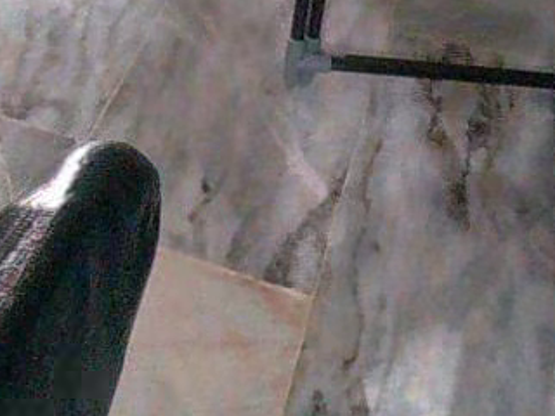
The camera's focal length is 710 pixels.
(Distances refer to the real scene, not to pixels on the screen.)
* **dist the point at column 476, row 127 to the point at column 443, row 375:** 32.3 centimetres
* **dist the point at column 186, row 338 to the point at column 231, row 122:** 25.8 centimetres
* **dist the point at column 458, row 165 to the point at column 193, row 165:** 31.7 centimetres
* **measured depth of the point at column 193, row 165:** 78.9 centimetres
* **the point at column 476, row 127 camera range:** 87.2 centimetres
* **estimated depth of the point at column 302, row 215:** 77.9 centimetres
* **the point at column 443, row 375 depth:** 71.8 centimetres
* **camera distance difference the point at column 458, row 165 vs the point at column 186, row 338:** 14.0 centimetres
